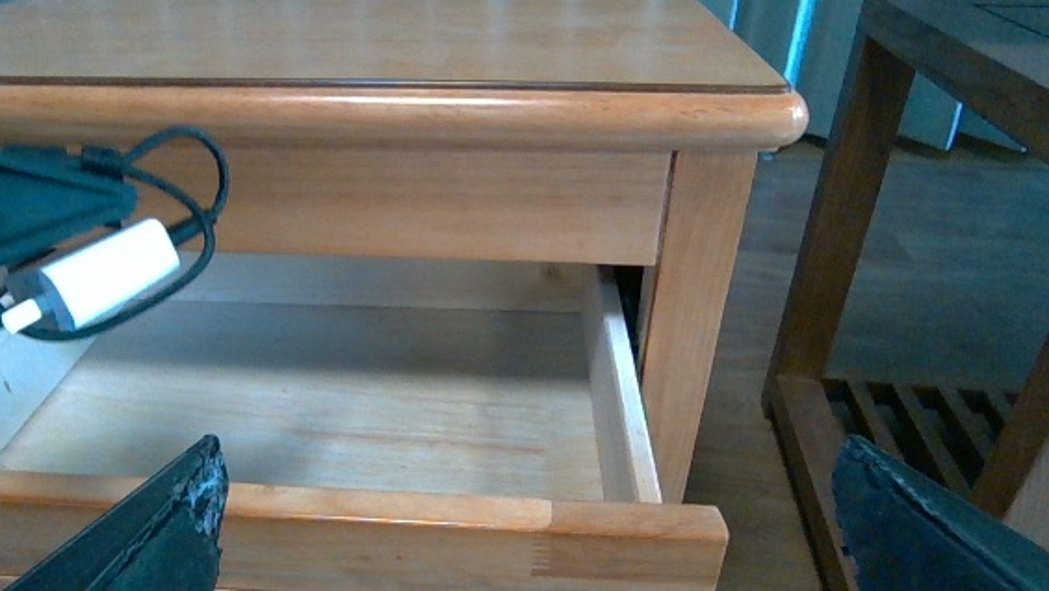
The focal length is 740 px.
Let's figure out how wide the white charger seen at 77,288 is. Approximately 0.020 meters.
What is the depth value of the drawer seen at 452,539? I'd say 0.241 meters.
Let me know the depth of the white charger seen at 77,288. About 0.209 meters from the camera.
